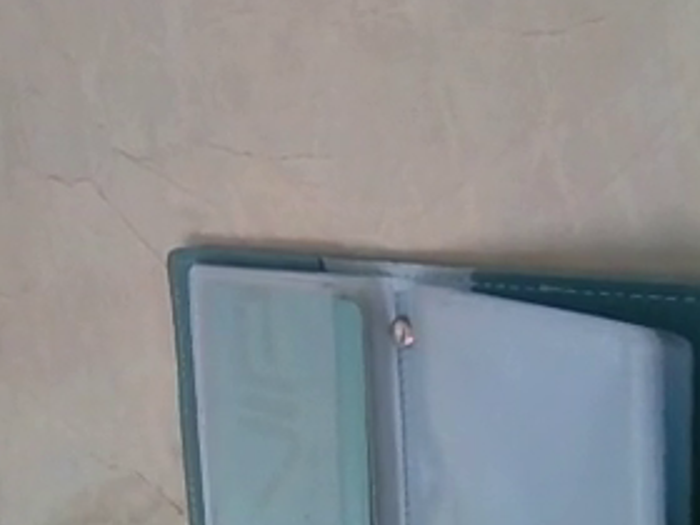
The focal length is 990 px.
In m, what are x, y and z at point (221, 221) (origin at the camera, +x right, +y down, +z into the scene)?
(-0.034, -0.011, 0.256)

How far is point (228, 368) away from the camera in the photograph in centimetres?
24.3

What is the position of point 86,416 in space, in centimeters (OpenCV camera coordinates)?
(-8.7, 5.1, 31.7)

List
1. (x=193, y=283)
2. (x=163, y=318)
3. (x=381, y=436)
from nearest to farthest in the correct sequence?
1. (x=381, y=436)
2. (x=193, y=283)
3. (x=163, y=318)

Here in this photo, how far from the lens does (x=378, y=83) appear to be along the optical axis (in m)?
0.212

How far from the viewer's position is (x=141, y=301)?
28.6 centimetres

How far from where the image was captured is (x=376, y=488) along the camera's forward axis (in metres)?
0.217

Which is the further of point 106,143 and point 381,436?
point 106,143

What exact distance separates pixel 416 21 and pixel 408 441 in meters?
0.087

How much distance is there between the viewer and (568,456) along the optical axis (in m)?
0.173

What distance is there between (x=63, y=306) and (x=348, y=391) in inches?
5.49

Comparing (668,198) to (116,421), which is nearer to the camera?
(668,198)

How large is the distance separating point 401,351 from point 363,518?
42 millimetres

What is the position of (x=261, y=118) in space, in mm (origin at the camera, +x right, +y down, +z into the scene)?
(-22, -35, 239)

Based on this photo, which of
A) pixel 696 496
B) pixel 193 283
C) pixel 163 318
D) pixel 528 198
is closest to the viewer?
pixel 696 496

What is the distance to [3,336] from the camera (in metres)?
0.351

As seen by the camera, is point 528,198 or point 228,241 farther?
point 228,241

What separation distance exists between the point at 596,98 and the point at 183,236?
12.8 centimetres

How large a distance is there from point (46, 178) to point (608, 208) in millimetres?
200

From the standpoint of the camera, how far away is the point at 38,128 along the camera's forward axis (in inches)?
12.36

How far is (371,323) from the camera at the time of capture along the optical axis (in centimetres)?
21.2

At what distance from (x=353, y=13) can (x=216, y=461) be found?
118 millimetres

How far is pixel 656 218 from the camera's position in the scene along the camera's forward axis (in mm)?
174
